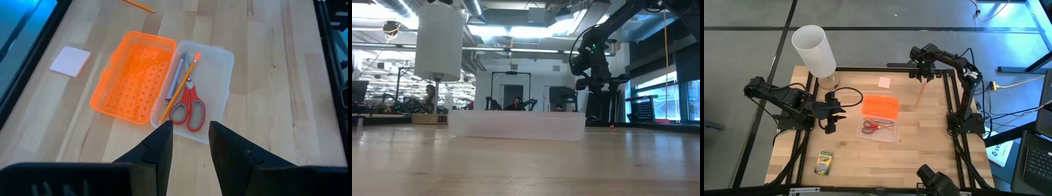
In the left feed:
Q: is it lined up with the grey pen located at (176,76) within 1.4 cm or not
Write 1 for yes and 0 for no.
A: 0
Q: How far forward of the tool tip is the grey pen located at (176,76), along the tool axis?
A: 30.4 cm
